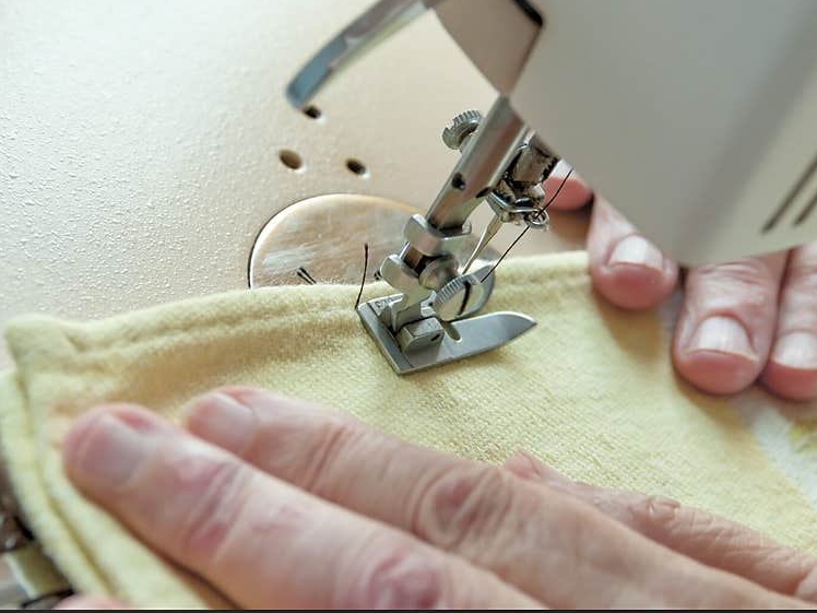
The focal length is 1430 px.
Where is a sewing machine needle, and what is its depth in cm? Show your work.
Location: (484, 240)
Edge pixels: (463, 273), (499, 216)
Size in the image = sqrt((499 - 463)^2 + (273 - 216)^2) = 67 px
Real size ≈ 1.3 cm
Depth = focal length * real size / size in the image = 1430 * 1.3 / 67 = 27.7 cm
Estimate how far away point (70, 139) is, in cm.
27.5
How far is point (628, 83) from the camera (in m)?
0.20
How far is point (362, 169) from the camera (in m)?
0.30
